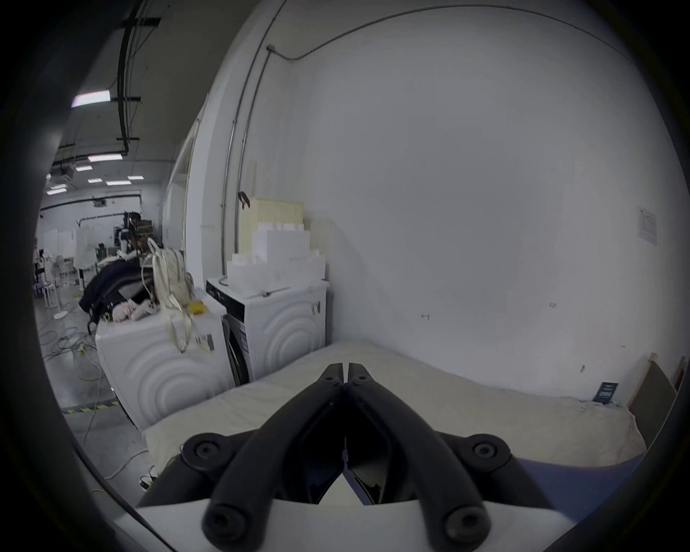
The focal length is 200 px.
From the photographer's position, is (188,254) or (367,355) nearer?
(367,355)

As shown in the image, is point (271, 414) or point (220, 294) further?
point (220, 294)

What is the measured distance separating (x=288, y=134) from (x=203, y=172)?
826mm

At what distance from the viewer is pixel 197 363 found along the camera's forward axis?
2.077 feet

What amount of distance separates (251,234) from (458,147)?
1.197 metres

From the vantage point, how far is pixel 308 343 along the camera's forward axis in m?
1.183

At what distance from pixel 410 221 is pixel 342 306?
2.335 feet

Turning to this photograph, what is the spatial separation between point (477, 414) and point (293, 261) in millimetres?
1158

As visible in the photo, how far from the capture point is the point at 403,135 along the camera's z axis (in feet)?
3.076

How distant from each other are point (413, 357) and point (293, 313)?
2.381ft

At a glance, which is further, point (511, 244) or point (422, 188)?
point (422, 188)

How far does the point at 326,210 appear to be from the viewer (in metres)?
1.353

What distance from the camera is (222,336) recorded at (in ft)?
2.409

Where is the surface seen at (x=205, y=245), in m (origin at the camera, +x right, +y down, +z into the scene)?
(-1.090, -0.245, 1.338)

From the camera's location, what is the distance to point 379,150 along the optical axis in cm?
104.4

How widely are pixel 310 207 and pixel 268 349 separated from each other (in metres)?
1.031

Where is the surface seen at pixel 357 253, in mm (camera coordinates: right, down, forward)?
(74, -142, 1240)

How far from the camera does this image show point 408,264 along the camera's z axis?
1.050 metres

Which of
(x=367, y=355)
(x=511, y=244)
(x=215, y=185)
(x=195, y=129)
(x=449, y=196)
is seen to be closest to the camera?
(x=511, y=244)

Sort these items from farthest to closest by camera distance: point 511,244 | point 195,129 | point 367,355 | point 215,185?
1. point 195,129
2. point 215,185
3. point 367,355
4. point 511,244

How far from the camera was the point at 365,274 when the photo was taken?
1229mm

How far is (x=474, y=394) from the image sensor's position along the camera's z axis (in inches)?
28.68

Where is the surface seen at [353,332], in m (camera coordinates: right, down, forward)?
(0.055, 0.381, 1.343)
